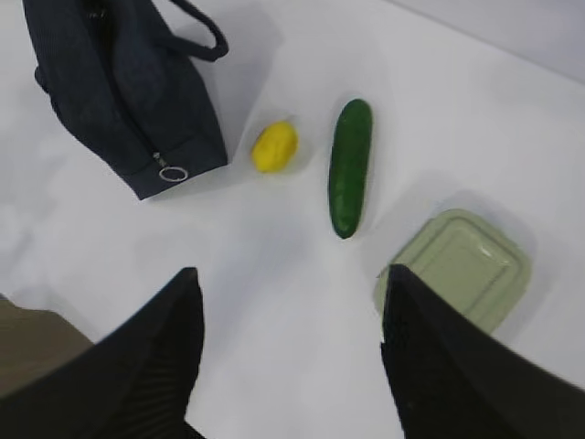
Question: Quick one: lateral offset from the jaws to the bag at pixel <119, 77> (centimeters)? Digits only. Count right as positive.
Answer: -14.9

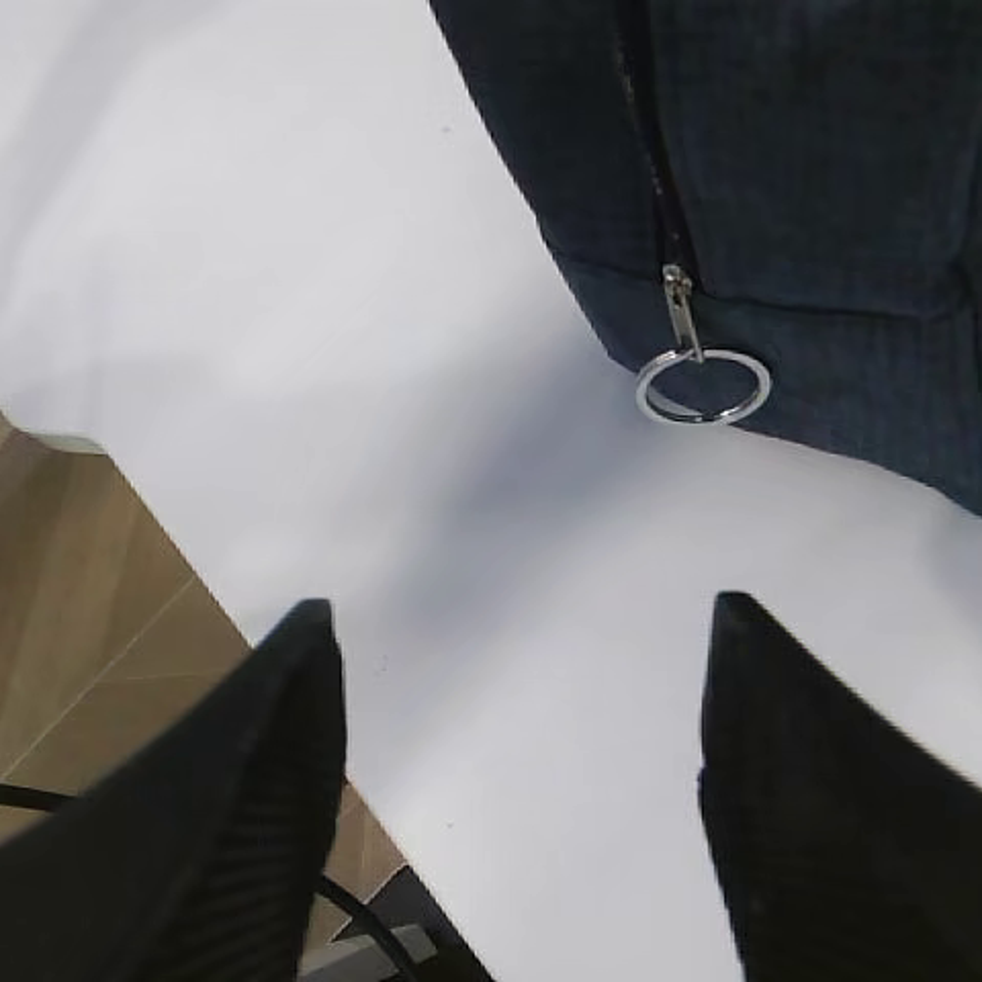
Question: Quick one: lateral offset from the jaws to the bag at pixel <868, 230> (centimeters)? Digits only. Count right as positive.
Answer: 6.1

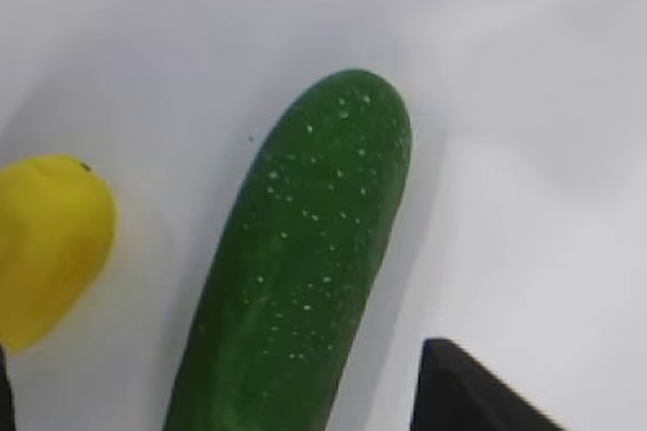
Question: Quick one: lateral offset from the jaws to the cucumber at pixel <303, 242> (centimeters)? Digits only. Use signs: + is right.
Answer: 2.6

